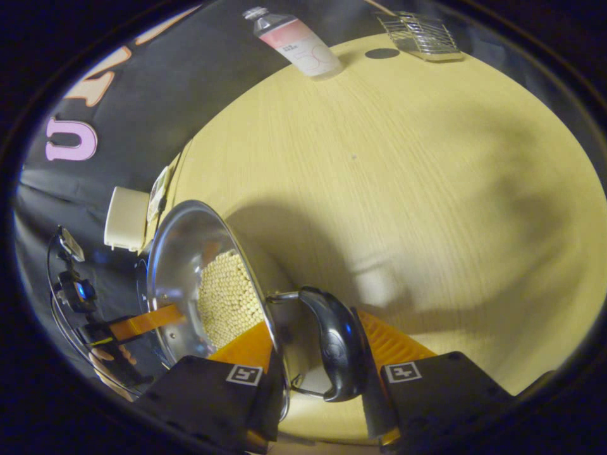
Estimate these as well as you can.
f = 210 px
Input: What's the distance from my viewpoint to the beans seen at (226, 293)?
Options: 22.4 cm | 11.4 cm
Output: 22.4 cm
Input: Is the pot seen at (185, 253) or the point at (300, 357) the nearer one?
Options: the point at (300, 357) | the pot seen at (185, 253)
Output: the point at (300, 357)
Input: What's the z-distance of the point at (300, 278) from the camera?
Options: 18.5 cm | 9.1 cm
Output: 18.5 cm
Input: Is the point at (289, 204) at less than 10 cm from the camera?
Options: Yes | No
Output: No
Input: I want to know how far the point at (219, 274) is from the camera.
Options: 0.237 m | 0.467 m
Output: 0.237 m
